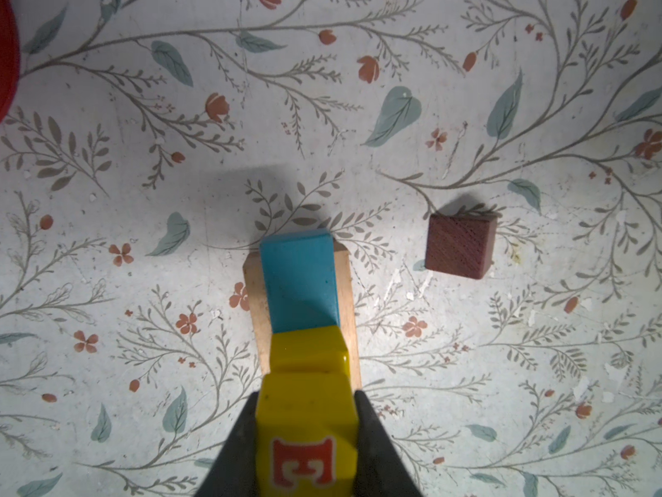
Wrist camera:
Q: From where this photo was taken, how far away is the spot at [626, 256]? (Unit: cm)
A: 19.1 cm.
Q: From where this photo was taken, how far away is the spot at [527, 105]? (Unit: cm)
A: 15.9 cm.
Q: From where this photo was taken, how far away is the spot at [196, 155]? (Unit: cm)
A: 13.6 cm.
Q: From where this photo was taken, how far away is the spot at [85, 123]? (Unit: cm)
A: 12.4 cm.
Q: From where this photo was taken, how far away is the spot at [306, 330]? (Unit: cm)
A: 11.7 cm.
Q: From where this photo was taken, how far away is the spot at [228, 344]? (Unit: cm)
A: 16.1 cm.
